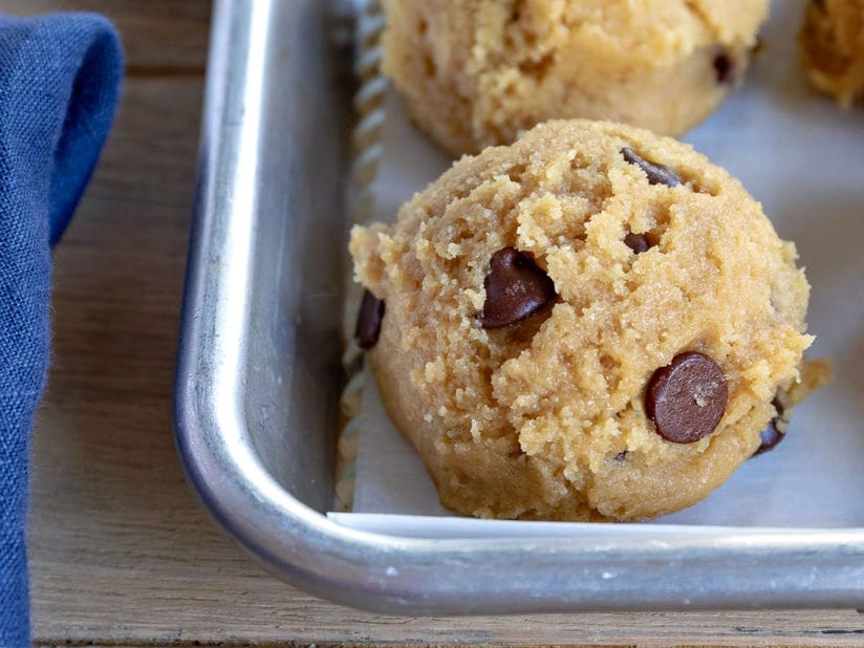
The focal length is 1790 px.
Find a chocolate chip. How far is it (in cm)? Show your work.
Location: (686, 397)
Edge pixels: (668, 439), (704, 355)
Span in pixels = sqrt((704 - 668)^2 + (439 - 355)^2) = 91 px
Real span: about 1.0 cm
Depth = focal length * real span / span in pixels = 1790 * 1.0 / 91 = 19.7 cm
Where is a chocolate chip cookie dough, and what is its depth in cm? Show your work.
Location: (584, 325)
Edge pixels: (365, 314), (811, 340)
Span in pixels = sqrt((811 - 365)^2 + (340 - 314)^2) = 447 px
Real span: about 5.0 cm
Depth = focal length * real span / span in pixels = 1790 * 5.0 / 447 = 20.0 cm
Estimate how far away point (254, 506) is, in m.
0.182
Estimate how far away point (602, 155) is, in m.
0.205
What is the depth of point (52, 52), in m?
0.209
